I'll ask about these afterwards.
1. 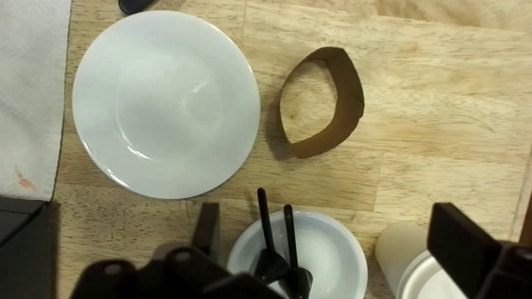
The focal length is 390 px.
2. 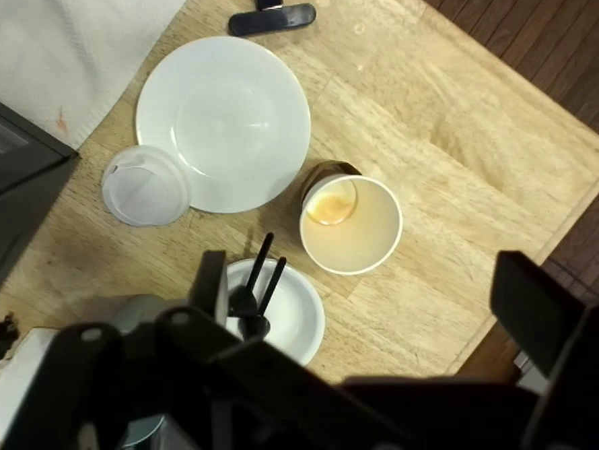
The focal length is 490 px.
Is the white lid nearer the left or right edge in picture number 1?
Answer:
Right.
